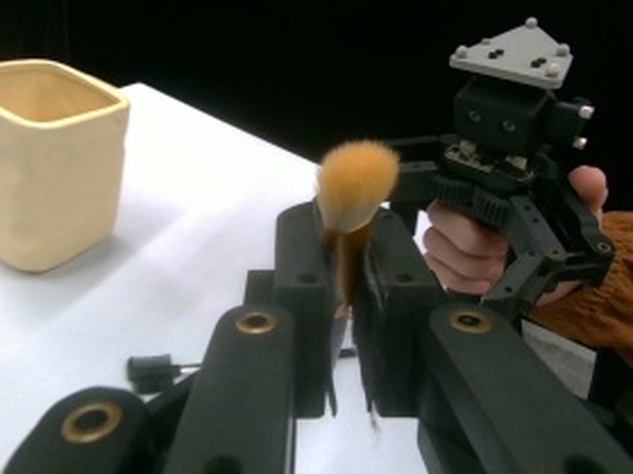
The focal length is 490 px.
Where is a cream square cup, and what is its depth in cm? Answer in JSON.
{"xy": [37, 162], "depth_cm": 27.0}
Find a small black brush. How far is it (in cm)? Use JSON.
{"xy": [150, 375], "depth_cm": 28.0}
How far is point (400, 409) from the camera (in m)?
0.081
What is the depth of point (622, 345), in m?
0.313
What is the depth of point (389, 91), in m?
1.002
